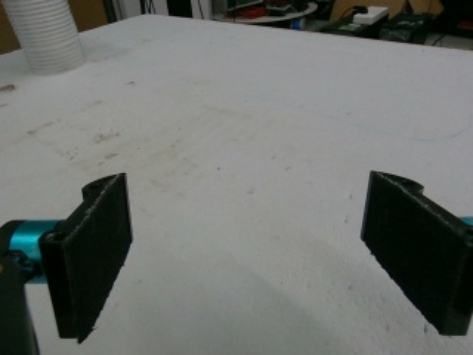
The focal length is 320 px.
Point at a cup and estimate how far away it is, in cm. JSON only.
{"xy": [46, 34], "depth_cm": 37.3}
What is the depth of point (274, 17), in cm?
236.7
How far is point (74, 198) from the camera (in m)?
0.202
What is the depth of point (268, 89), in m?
0.303
